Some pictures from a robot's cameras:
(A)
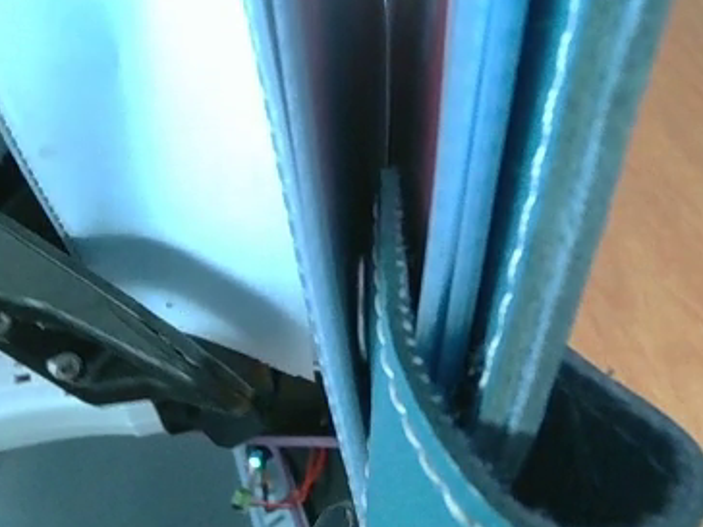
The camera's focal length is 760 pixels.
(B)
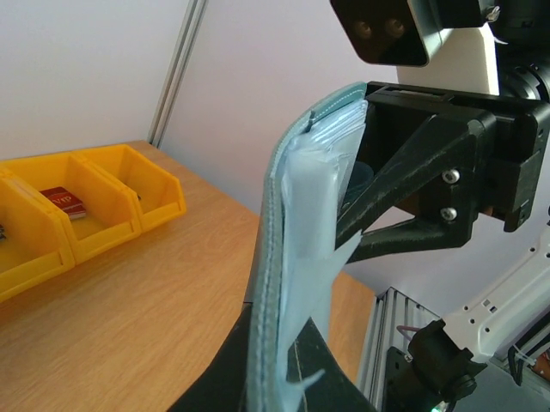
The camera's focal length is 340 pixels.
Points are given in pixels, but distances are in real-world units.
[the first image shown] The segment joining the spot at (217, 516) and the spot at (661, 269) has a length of 14.7 inches.
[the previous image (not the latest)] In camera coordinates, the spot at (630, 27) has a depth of 1.6 inches.
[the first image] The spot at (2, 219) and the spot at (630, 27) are 5.2 inches apart.
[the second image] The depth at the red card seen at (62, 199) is 21.3 inches.
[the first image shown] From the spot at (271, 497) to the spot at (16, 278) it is 16.9 inches.
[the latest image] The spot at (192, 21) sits 30.6 inches from the camera.
